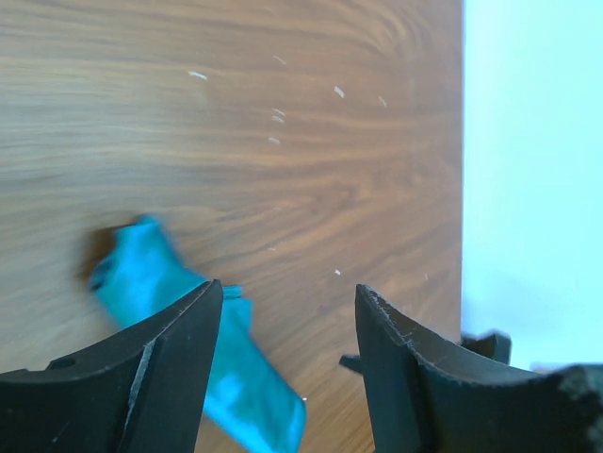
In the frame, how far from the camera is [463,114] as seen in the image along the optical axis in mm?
632

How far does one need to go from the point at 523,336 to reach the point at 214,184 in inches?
26.78

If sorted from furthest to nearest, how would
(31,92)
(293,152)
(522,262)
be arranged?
1. (522,262)
2. (293,152)
3. (31,92)

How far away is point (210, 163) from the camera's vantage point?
0.285 meters

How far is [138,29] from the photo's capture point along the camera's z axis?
0.776 feet

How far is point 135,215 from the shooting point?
0.809ft

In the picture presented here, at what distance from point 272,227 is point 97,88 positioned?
173 millimetres

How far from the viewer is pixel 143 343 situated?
0.276 feet

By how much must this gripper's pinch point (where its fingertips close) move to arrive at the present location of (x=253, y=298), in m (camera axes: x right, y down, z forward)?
(-0.040, 0.037, 0.181)

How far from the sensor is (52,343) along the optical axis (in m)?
0.218

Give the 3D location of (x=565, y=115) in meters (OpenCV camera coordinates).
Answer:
(0.411, -0.181, 0.577)

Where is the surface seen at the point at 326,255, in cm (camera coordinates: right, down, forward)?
(2.0, 2.8, 39.8)

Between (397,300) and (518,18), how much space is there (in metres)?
0.500

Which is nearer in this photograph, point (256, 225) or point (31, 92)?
point (31, 92)

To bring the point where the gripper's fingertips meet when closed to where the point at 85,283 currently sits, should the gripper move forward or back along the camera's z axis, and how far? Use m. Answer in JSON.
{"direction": "forward", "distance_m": 0.080}

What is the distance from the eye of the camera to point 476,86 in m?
0.652

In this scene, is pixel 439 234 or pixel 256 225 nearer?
pixel 256 225

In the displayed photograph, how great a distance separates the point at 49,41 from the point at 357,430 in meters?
0.509

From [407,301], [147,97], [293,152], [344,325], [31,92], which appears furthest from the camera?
[407,301]

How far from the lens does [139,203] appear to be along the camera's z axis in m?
0.248

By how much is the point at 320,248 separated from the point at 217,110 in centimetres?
17.5

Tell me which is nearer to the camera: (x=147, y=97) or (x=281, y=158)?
(x=147, y=97)

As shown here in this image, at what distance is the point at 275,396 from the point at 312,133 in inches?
9.87

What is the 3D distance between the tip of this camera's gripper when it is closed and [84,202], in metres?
0.155

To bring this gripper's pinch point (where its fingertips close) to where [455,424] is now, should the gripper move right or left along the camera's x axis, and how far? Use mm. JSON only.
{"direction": "right", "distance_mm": 30}

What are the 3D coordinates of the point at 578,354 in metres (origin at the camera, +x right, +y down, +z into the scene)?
(0.479, 0.220, 0.641)

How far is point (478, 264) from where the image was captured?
721 mm
